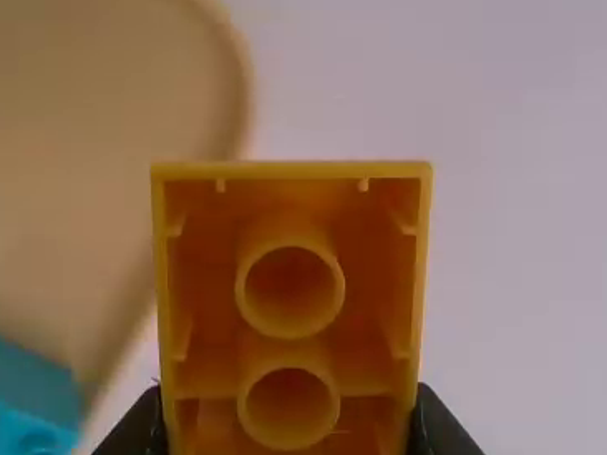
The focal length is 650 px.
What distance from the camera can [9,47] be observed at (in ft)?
0.487

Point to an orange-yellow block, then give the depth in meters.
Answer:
[291, 367], 0.079 meters

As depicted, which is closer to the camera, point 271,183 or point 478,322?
point 271,183

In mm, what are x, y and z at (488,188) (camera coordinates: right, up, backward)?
(64, 14, -226)

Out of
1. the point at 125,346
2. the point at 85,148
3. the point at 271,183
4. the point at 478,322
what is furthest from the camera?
the point at 478,322

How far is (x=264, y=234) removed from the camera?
0.076 m

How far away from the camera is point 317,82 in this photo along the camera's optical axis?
0.187m

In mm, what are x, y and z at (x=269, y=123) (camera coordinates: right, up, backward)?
(-10, 30, -186)

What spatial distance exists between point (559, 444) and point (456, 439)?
24.4 centimetres

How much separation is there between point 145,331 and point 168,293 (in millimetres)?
120

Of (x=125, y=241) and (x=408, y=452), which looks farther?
(x=125, y=241)

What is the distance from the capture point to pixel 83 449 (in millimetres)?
197

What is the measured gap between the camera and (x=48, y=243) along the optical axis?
0.554ft

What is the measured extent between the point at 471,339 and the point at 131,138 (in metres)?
0.149

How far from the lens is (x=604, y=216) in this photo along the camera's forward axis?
0.255m

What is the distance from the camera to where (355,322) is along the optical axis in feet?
0.281

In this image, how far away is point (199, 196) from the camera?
78 millimetres

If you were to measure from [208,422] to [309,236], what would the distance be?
0.028 meters
